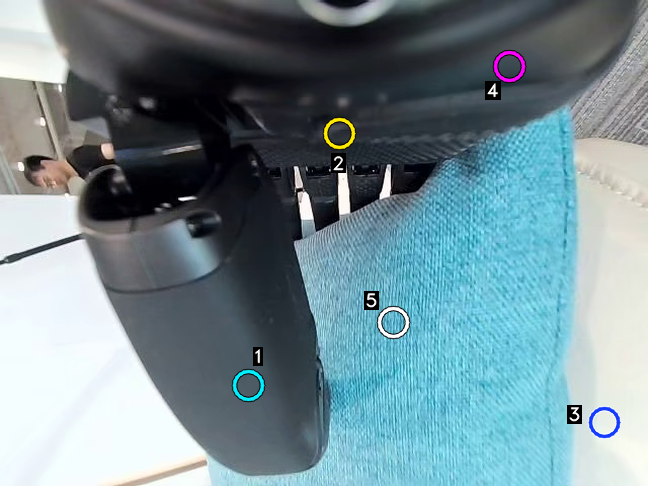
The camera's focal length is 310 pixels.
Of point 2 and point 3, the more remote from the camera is point 3.
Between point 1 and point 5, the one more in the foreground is point 1.
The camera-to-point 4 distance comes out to 5 centimetres.
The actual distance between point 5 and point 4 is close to 7 centimetres.
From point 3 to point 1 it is 16 centimetres.
